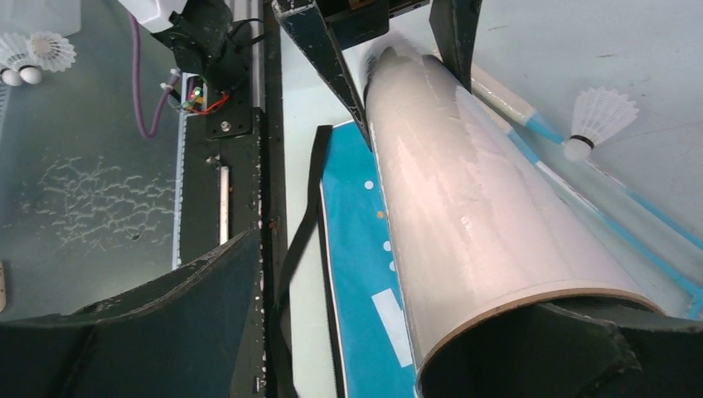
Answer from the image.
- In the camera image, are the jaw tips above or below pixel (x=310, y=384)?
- The jaw tips appear above pixel (x=310, y=384) in the camera image.
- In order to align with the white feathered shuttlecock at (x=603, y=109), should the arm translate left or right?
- Pretty sure it's right.
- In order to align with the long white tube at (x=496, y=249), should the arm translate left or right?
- Pretty sure it's right.
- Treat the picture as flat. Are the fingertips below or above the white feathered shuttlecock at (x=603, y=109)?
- The fingertips appear below the white feathered shuttlecock at (x=603, y=109) in the picture.
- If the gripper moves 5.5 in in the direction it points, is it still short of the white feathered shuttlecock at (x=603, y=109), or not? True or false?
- true
